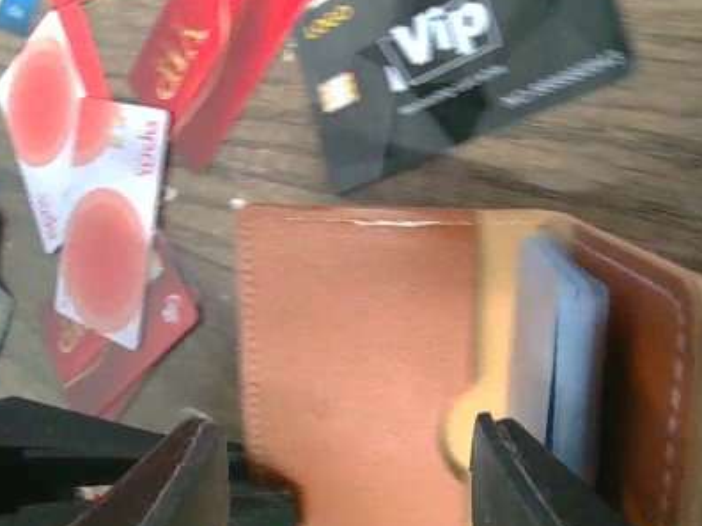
> Which way across the photo must the black rectangular VIP card at (488,25) be dragged so that it reaches the red card at (236,2)? Answer right or left. Return JSON.
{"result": "left"}
> Versus the black rectangular VIP card at (488,25), is the brown leather cover at (378,312) further right or further left in the image? Return JSON.
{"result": "left"}
> Direction check: does moving the credit card at (121,139) to the brown leather cover at (378,312) mean going left or right in the image? Return JSON.
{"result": "right"}
> Against the credit card at (121,139) as a reference, what is the depth of the black rectangular VIP card at (488,25) relative to the camera? Answer farther or closer. Return JSON.
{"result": "closer"}
> To get the credit card at (121,139) onto the black rectangular VIP card at (488,25), is the required image direction down or up? Return JSON.
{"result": "up"}
> For reaching the black rectangular VIP card at (488,25), does the brown leather cover at (378,312) go up or down in the picture? Return JSON.
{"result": "up"}
